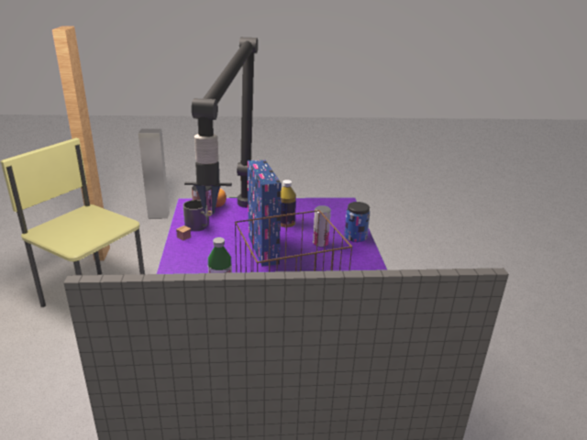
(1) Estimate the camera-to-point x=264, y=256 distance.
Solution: 1.54m
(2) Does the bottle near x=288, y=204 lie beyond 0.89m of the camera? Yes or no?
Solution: yes
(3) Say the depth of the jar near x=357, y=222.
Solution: 1.67m
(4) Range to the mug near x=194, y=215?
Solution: 1.72m
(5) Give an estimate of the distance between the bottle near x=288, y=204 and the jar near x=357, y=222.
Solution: 0.25m
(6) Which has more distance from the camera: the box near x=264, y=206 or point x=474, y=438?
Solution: point x=474, y=438
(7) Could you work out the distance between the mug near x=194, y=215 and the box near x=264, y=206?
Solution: 0.36m
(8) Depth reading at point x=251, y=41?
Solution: 1.72m
